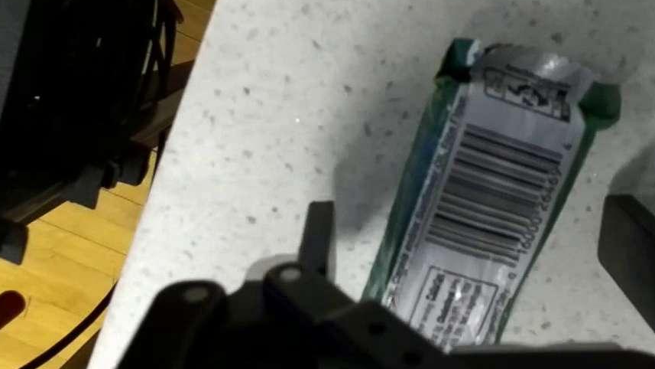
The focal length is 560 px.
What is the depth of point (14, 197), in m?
0.229
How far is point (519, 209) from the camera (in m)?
0.139
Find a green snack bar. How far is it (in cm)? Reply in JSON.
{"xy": [522, 105], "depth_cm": 13.6}
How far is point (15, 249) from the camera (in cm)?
20.7
